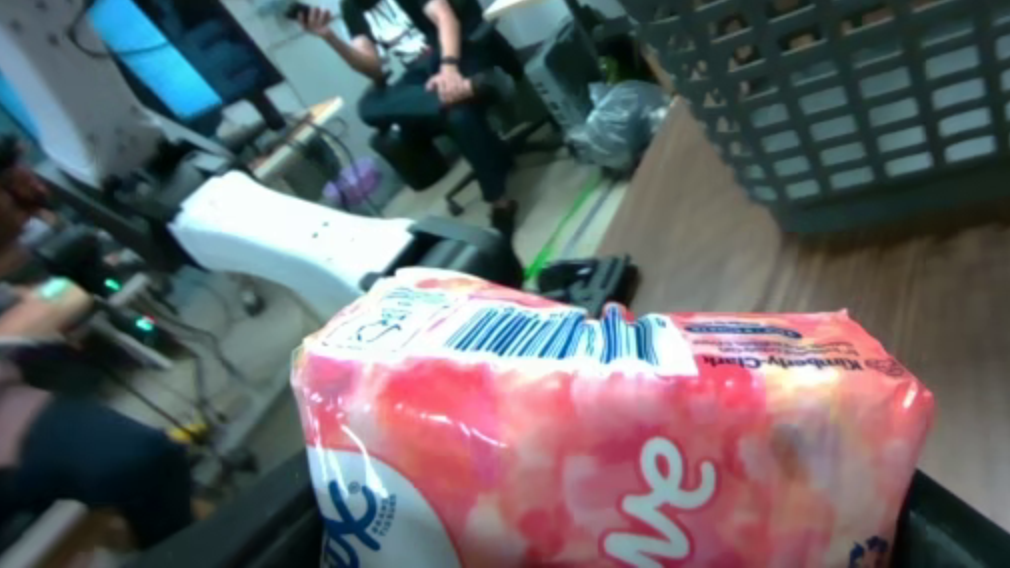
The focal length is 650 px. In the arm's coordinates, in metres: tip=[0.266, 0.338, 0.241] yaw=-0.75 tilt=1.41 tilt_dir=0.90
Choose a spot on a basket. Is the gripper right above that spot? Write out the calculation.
Basket: pixel (937, 19)
Going straight down, the gripper lands at: (598, 444)
Offset right in the image ≈ 0.147 m
Offset up in the image ≈ 0.286 m
Image right, in the arm's axes = (cos(yaw), sin(yaw)) = (cos(-0.75), sin(-0.75)) = (0.732, -0.682)
Image up, in the arm's axes = (-sin(yaw), cos(yaw)) = (0.682, 0.732)
Move = offset right * image right + offset up * image up = 0.147 * (0.732, -0.682) + 0.286 * (0.682, 0.732) = (0.303, 0.109) m
Target = tip + move = (0.266, 0.338) + (0.303, 0.109) = (0.569, 0.447) m
Length of the move = sqrt(0.303^2 + 0.109^2) = 0.322 m
Lined up (within 0.02 m)? 0.322 >= 0.02, so no
